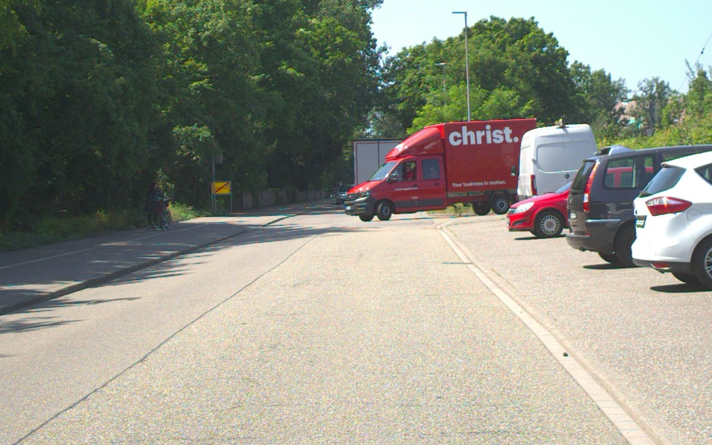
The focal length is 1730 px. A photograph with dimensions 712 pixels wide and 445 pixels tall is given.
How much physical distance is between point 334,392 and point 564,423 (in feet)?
6.74

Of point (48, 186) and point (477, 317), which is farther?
point (48, 186)

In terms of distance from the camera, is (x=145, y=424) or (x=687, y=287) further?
(x=687, y=287)

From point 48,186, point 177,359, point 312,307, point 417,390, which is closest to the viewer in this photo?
point 417,390

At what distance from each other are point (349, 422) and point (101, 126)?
43433mm

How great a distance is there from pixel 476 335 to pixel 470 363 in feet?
7.58

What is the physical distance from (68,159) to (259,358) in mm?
39099

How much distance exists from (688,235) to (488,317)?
2.92 metres

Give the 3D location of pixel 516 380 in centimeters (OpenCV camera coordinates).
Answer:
(116, 113, 1241)

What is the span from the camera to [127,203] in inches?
2530

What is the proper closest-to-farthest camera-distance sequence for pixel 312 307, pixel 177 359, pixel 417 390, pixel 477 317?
pixel 417 390 → pixel 177 359 → pixel 477 317 → pixel 312 307

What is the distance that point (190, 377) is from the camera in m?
13.1

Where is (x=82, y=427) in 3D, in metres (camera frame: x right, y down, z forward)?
(-1.66, 1.24, 10.57)

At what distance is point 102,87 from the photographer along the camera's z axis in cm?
5323

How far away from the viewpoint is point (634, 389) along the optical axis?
1165cm

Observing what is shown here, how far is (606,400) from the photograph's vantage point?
37.0ft

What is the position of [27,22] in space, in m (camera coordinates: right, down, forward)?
(-7.54, -4.56, 39.71)

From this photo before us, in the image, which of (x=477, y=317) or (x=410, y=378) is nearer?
(x=410, y=378)

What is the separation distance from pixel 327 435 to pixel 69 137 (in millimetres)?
43570

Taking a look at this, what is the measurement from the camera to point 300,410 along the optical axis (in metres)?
11.0

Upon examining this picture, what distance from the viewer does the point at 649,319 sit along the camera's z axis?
16325mm

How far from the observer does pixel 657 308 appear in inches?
689

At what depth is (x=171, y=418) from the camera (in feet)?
35.5
